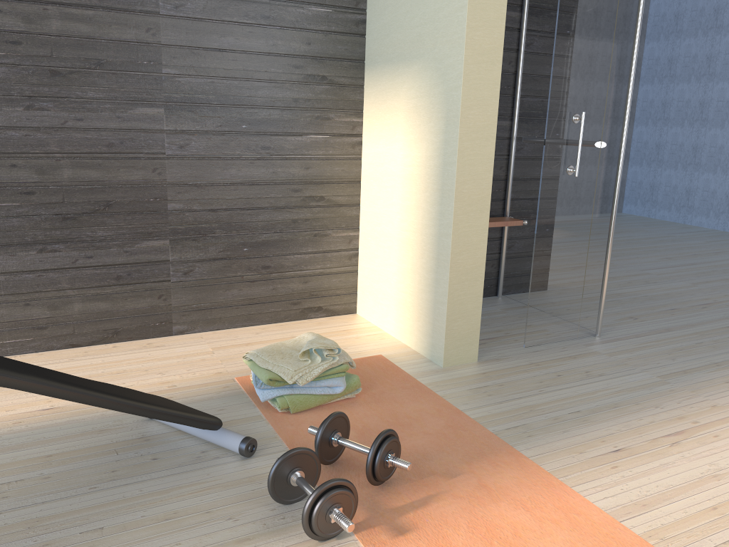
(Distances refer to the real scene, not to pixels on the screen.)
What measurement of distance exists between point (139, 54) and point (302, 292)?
142 cm

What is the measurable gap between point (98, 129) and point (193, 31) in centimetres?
62

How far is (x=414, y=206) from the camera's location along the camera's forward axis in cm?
300

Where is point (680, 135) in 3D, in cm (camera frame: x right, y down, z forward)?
(375, -164, 750)

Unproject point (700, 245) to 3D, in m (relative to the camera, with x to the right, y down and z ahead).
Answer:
(3.30, -0.28, 6.19)

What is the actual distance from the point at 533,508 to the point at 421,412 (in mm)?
663

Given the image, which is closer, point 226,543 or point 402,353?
point 226,543

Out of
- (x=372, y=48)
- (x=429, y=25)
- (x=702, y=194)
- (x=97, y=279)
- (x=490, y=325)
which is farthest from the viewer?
(x=702, y=194)

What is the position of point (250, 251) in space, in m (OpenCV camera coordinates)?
(-0.59, -0.12, 3.27)

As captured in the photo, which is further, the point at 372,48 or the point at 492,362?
the point at 372,48

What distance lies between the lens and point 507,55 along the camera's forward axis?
3.73m

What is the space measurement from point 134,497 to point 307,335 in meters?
1.05

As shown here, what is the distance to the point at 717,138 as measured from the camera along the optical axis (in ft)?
23.3

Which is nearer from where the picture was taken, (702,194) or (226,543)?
(226,543)

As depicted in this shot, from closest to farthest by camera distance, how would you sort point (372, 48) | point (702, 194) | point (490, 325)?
point (372, 48), point (490, 325), point (702, 194)

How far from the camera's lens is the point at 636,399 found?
2635 mm

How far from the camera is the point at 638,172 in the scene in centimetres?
805

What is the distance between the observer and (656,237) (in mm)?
6545

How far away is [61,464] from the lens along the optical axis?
79.1 inches

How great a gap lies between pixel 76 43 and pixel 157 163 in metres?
0.60

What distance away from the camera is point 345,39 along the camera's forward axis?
128 inches

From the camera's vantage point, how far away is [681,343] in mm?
3343

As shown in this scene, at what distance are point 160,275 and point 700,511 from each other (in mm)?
2439
